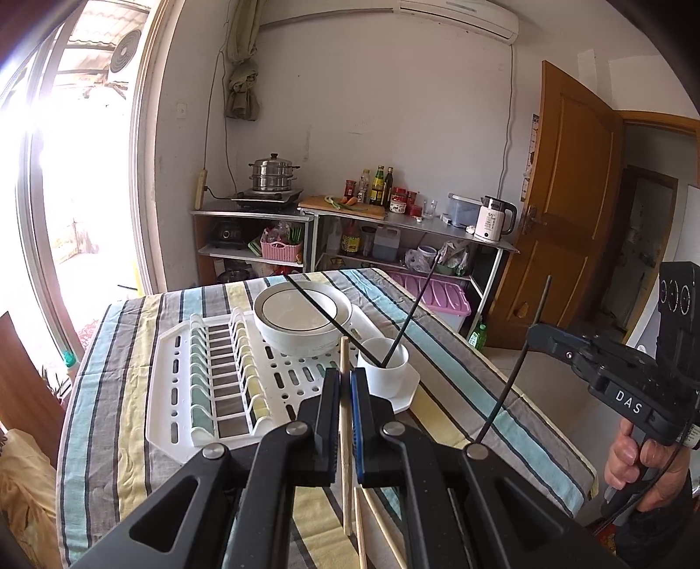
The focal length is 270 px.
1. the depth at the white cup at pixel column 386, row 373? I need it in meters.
~0.34 m
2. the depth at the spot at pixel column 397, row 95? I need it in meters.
~1.28 m
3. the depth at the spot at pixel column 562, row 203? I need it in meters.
~1.13 m
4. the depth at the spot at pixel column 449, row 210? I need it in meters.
~1.54 m
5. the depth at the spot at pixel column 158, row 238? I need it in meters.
~1.10 m
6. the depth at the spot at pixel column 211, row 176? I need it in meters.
~1.37 m
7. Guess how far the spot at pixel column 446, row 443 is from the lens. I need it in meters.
~0.32 m
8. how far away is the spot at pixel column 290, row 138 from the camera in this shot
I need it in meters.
~1.49 m
